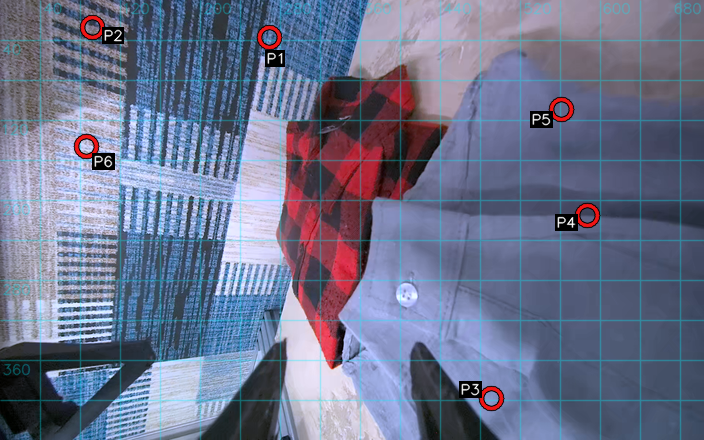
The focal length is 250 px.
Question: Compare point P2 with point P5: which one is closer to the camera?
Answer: point P5

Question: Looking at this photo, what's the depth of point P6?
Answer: 311 mm

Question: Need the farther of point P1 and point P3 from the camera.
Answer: point P1

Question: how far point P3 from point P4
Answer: 85 mm

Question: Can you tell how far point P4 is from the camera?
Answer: 100 mm

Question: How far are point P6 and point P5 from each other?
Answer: 471 mm

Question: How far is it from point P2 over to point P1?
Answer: 192 mm

